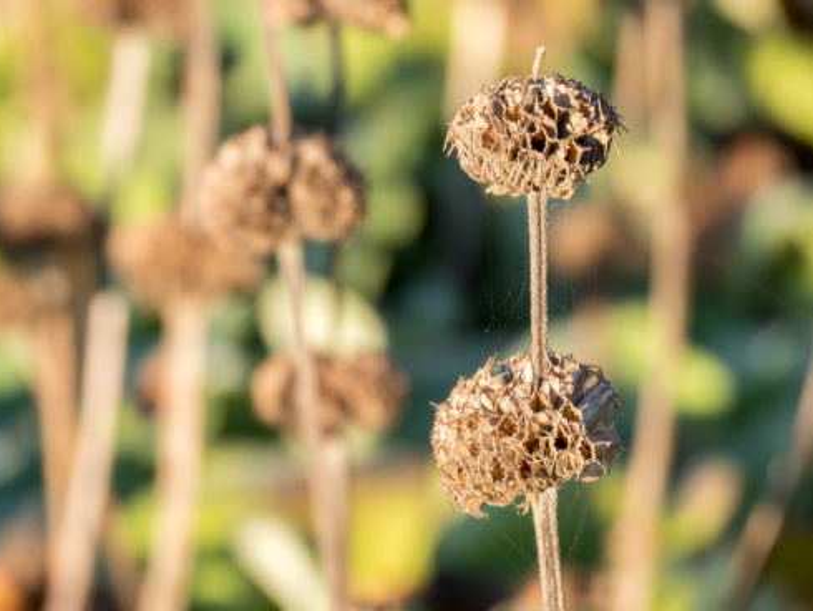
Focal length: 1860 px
dist the brown seed husk at (523, 430) to point (540, 472) = 0.009 metres
dist point (574, 125) to point (523, 417) = 0.061 metres
depth to the brown seed husk at (523, 430) = 0.390 metres
nearest to cam (point (540, 472)|point (229, 208)) = point (540, 472)
point (523, 417) z-depth = 0.389 metres
